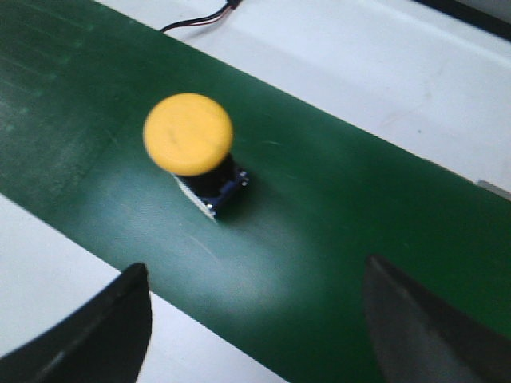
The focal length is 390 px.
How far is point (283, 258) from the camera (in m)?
0.223
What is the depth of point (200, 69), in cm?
25.9
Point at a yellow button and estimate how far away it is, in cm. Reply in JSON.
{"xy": [187, 128], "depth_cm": 15.0}
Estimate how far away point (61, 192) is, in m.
0.236
